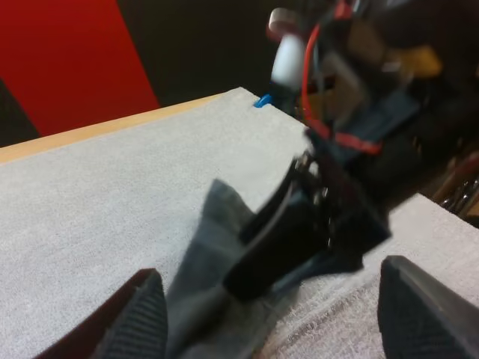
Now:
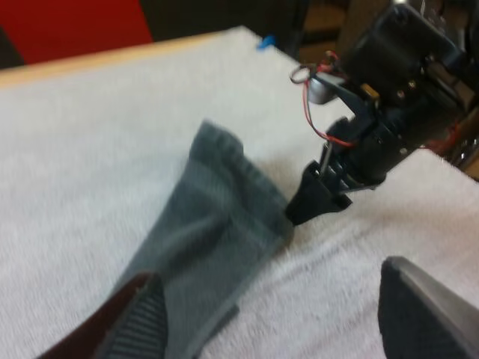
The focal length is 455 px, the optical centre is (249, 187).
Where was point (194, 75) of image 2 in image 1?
[196, 135]
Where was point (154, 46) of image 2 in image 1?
[158, 110]
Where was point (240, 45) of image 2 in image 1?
[239, 105]
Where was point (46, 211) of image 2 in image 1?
[58, 280]
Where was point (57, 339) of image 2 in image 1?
out of view
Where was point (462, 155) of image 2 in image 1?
[464, 197]
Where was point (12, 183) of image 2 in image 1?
[25, 254]
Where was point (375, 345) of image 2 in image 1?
out of view
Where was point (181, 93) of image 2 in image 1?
[185, 154]
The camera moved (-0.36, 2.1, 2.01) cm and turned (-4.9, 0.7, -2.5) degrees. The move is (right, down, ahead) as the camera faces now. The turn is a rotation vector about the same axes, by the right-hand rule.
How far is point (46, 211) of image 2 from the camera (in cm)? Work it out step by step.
Match in image 1: (58, 280)
Lens distortion: small
Corrected for the turn = (58, 280) rotated by (4.9, -0.7, 2.5) degrees = (51, 232)
Shift in y = 232 - 211 = 21 px
Pixels from centre = 232 - 187 = 45 px
Depth = (focal length * move down - pixels from centre * move ahead) / shift = (455 * 2.1 - 45 * 2.01) / 21 = (955.5 - 90.45) / 21 = 865.05 / 21 = 41.2 cm
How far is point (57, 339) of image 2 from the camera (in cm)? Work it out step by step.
Match in image 1: out of view, so can't triangulate
Estimated depth: about 33.3 cm
